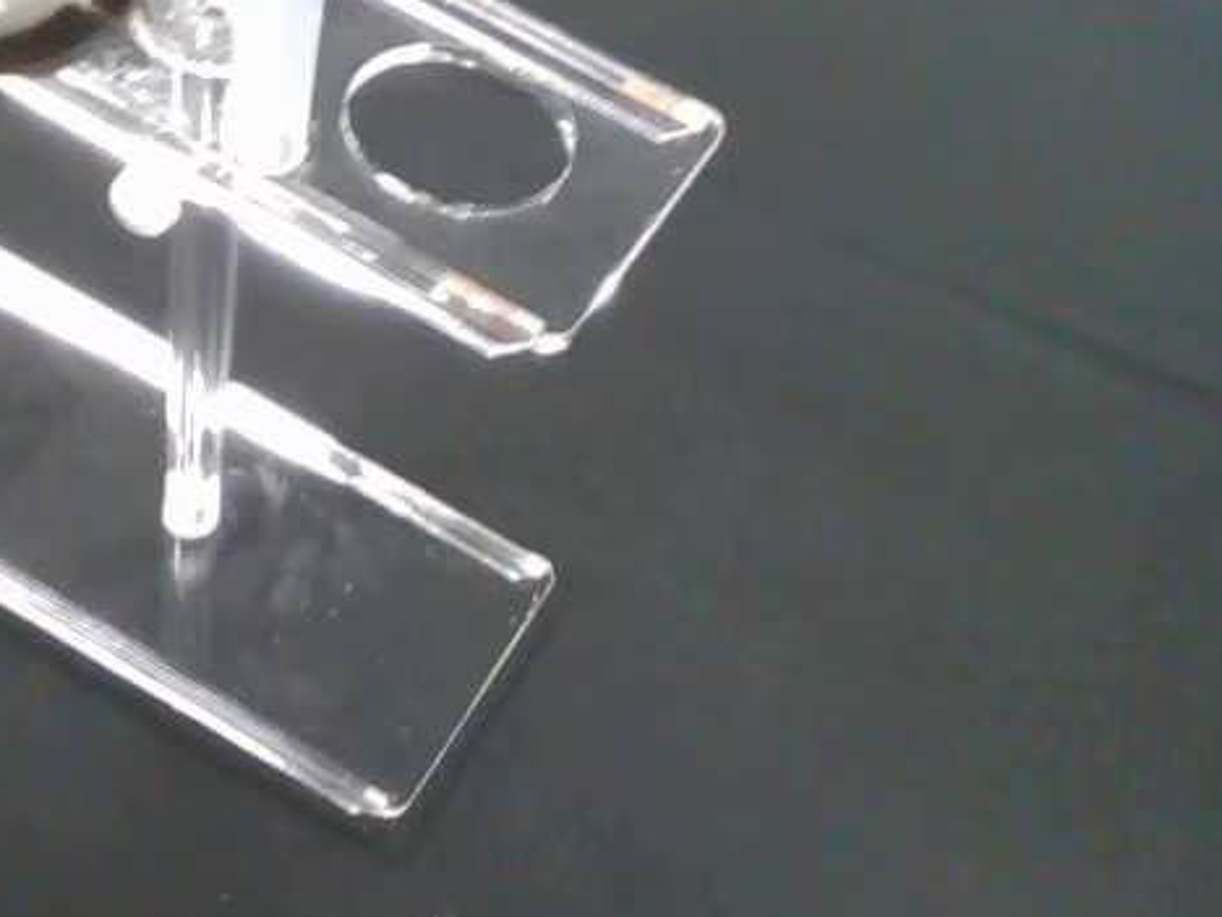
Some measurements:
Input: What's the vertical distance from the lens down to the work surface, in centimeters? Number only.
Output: 39.5
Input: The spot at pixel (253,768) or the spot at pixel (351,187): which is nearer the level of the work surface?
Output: spot at pixel (253,768)
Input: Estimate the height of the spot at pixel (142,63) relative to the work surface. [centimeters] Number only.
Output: 18.7
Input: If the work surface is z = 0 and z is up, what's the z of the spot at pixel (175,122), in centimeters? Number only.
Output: 18.4
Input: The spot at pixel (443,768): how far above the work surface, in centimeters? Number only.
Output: 0.0
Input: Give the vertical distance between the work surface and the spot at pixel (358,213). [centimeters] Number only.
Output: 18.3
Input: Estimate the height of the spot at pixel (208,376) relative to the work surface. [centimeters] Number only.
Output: 7.5
